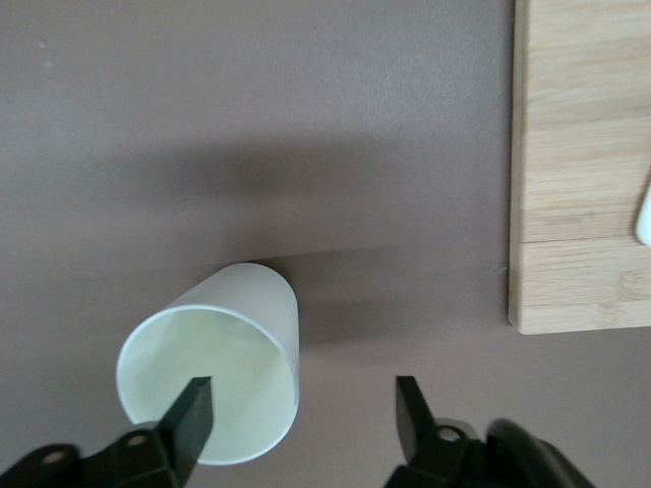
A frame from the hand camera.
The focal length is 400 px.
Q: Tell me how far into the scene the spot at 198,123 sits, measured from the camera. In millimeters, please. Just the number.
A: 207
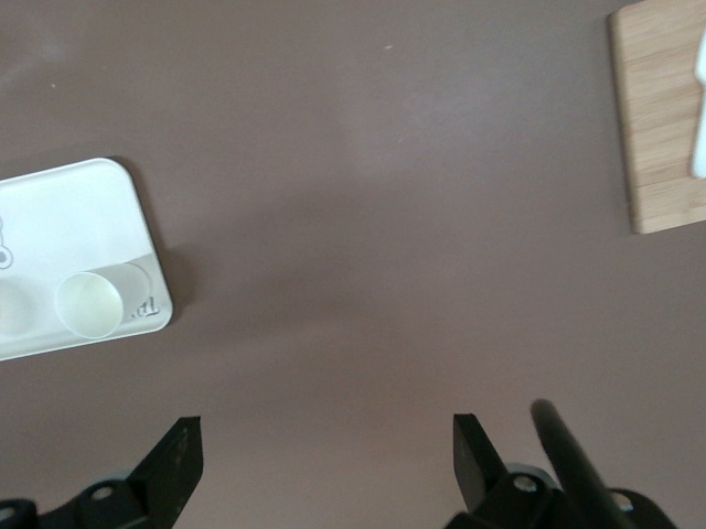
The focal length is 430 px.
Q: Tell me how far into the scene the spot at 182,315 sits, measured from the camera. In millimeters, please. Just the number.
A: 547
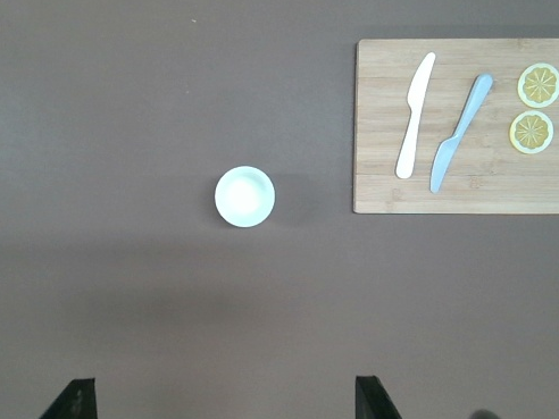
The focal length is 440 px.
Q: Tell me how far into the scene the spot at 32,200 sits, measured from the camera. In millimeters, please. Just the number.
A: 630
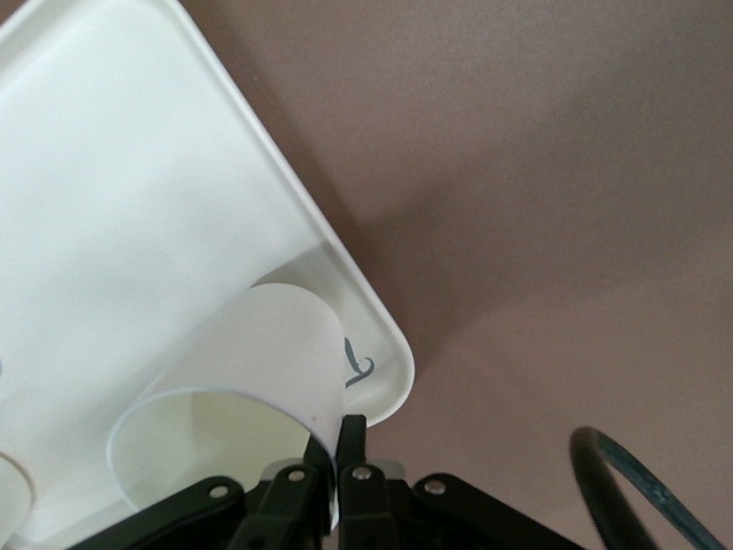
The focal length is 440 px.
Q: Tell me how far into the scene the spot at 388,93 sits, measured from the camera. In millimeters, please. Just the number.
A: 176
